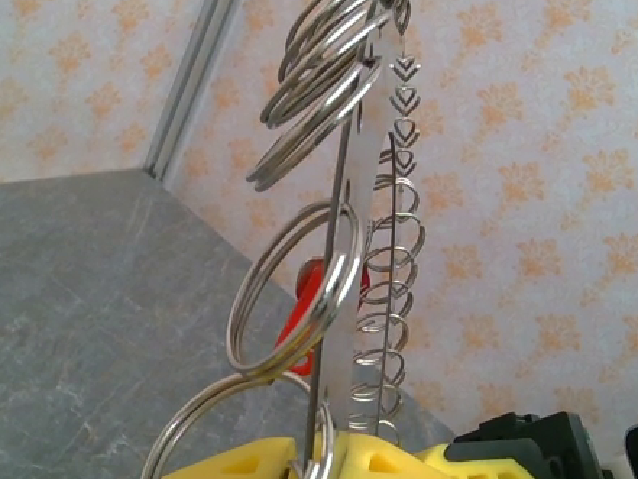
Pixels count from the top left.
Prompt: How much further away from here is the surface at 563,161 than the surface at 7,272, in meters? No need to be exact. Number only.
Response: 0.09

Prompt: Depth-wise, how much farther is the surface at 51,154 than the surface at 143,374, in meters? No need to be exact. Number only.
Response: 0.21

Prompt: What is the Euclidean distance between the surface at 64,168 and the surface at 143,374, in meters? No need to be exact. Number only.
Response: 0.38

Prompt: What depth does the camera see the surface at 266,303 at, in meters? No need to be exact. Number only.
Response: 0.74

